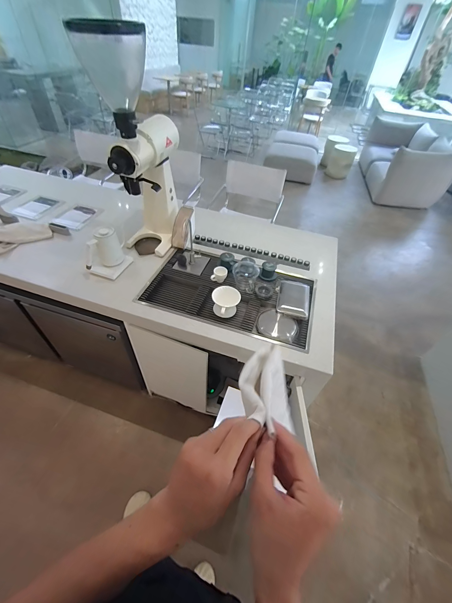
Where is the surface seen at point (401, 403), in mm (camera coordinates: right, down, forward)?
(1132, 658, 1661)

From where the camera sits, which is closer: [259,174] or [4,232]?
[4,232]

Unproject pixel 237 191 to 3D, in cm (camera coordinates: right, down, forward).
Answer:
(9.0, -89.0, 207.5)

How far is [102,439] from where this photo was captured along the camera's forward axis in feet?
4.82

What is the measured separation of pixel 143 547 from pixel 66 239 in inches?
58.44

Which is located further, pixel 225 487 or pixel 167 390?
pixel 167 390

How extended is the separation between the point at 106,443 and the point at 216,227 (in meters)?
1.37

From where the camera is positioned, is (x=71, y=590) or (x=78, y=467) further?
(x=78, y=467)

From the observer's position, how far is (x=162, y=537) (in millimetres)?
267

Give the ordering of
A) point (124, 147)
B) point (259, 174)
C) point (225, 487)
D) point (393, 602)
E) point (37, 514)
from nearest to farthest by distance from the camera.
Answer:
point (225, 487)
point (124, 147)
point (393, 602)
point (37, 514)
point (259, 174)

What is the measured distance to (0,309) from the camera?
1.63 metres

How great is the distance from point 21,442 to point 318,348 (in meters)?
1.59

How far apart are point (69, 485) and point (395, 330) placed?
7.744 ft

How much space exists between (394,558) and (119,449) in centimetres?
144.0

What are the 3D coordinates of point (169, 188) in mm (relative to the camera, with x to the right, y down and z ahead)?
(-278, -554, 1256)

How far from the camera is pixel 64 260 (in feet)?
4.66

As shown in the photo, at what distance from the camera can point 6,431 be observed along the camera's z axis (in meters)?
1.39

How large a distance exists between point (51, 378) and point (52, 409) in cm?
46.0

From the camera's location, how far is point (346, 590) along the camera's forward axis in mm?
1093

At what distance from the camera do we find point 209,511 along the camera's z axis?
270 millimetres

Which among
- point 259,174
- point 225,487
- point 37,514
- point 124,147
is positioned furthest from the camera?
point 259,174

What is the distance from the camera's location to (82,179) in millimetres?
2135

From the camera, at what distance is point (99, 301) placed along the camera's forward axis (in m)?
1.19
